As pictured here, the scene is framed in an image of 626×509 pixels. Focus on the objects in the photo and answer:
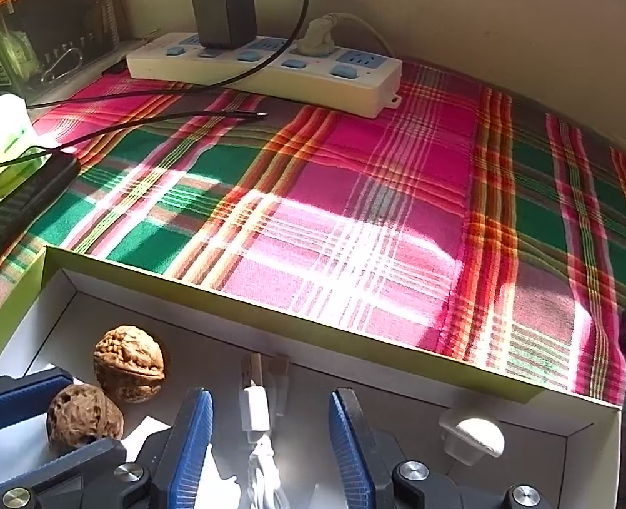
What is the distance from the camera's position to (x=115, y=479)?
0.214 ft

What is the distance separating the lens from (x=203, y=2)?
271mm

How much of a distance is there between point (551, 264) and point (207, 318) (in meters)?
0.185

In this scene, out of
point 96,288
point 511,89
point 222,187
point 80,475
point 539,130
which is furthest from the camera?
point 511,89

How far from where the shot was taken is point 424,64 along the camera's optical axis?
1.140 ft

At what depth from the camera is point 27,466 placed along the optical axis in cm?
10.8

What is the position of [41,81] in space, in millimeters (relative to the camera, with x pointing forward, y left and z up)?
(339, 309, 220)

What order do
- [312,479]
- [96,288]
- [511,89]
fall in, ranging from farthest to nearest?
[511,89] > [96,288] > [312,479]

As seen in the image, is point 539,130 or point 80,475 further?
point 539,130

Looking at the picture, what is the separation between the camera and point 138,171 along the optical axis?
22.9 centimetres

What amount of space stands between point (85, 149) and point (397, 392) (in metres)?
0.270

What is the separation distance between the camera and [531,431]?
125 mm

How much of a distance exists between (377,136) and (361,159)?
33 mm

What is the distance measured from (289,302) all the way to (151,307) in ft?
0.195

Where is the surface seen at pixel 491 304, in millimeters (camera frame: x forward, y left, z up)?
(170, -87, -22)

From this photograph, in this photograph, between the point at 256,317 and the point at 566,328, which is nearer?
the point at 256,317

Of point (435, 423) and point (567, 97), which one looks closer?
point (435, 423)

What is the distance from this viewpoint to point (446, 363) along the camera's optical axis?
11.5 cm

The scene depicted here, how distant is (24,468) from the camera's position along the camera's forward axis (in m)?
0.107

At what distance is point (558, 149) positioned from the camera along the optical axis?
0.273 metres

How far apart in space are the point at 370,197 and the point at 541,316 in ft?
0.359

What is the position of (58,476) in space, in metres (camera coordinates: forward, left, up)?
(0.080, 0.073, -0.063)

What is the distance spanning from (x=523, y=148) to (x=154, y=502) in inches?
12.47
